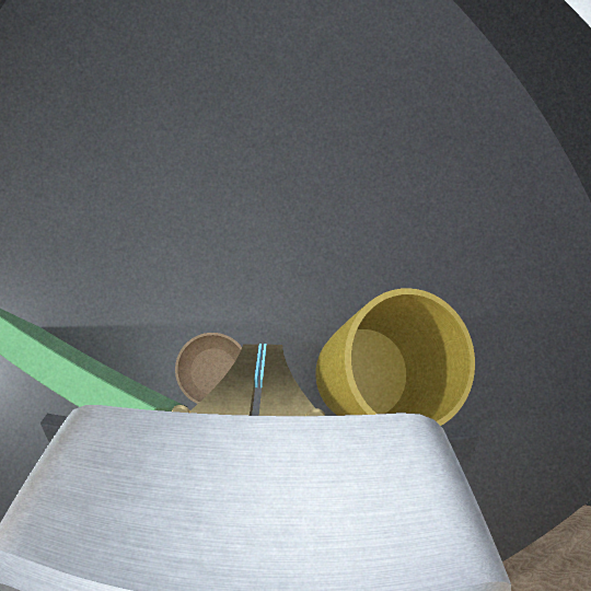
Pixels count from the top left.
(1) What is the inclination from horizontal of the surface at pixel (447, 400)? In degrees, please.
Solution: approx. 90 deg
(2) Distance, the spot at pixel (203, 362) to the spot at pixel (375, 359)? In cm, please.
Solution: approx. 17 centimetres
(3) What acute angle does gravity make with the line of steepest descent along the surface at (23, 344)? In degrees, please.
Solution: approx. 90 deg
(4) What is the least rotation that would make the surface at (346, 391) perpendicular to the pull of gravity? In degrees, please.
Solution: approx. 89 deg
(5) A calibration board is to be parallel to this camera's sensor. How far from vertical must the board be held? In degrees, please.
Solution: approx. 71 deg
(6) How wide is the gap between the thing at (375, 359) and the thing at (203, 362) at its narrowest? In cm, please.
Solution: approx. 6 centimetres
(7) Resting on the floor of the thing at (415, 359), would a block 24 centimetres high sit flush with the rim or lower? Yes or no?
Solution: no
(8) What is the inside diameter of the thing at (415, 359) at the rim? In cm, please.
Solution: approx. 10 centimetres
